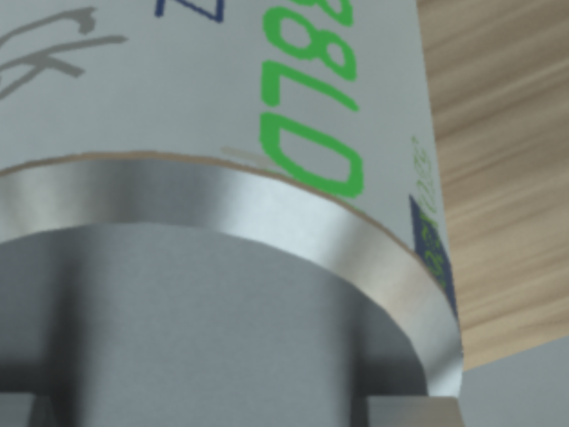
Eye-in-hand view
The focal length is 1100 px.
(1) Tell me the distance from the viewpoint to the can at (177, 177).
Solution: 0.097 metres
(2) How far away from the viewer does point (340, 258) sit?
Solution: 0.101 metres
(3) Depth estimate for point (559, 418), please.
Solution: 0.331 metres
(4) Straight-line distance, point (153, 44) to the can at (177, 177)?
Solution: 0.018 metres
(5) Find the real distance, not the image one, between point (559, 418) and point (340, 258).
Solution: 0.249 metres
